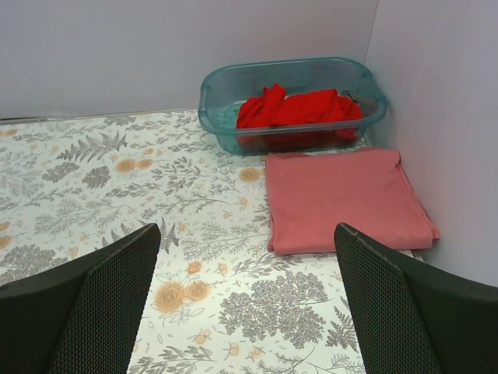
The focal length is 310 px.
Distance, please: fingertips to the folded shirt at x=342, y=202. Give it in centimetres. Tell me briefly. Close to 38.8 cm.
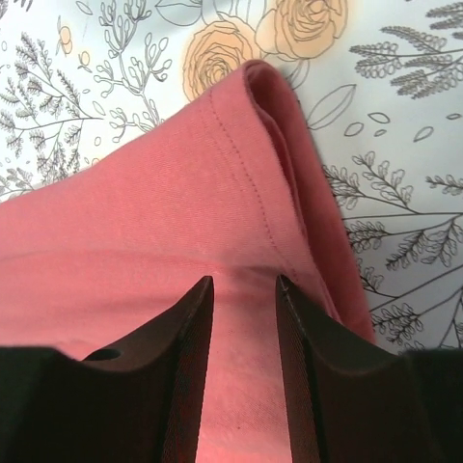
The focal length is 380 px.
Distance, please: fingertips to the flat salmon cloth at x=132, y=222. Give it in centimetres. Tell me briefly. Close to 7.7 cm.
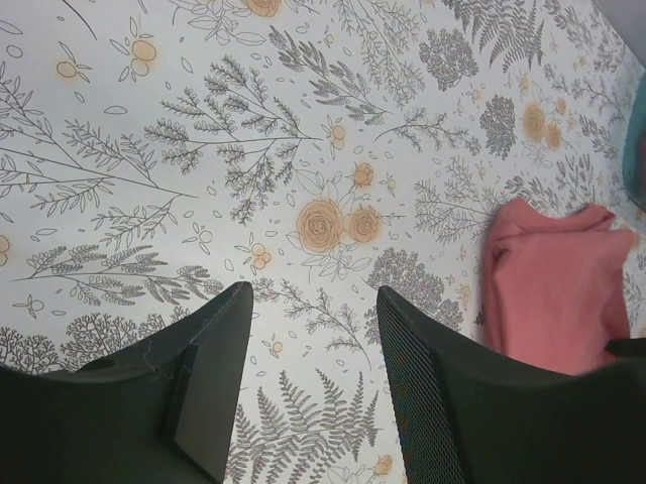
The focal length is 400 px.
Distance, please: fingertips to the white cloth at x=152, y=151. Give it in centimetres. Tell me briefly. Close to 14.5 cm.
